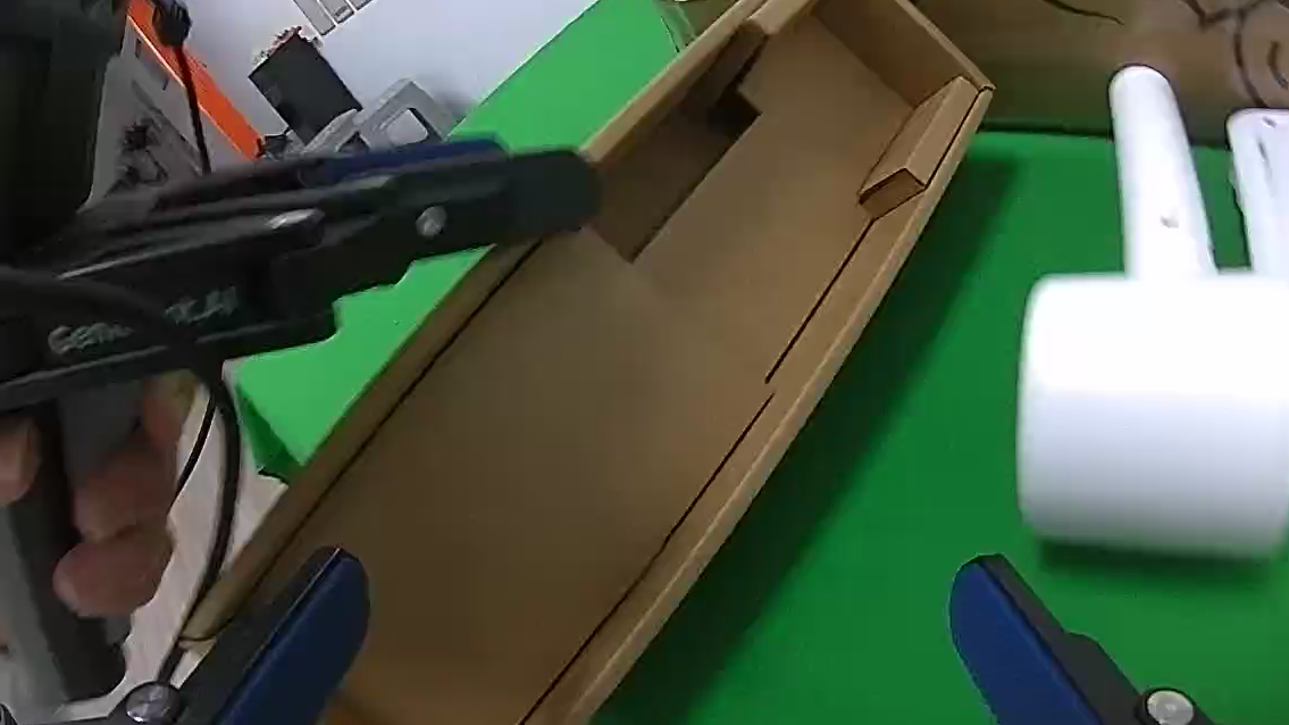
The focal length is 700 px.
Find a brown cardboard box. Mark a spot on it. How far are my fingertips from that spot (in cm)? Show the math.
Where the fingertips would meet: pixel (664, 538), depth ≈ 12.9 cm
Brown cardboard box: pixel (535, 482), depth ≈ 14.0 cm
Ahead = object depth − fingertip depth = 14.0 − 12.9 = 1.1 cm
Right of the fingertips ≈ -2.6 cm
Down from the fingertips ≈ -0.9 cm
Straight-line distance = √(ahead² + right² + down²) = √(1.1² + (-2.6)² + (-0.9)²) = 3.0 cm
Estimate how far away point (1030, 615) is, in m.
0.08
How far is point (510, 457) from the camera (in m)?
0.14
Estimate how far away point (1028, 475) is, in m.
0.11
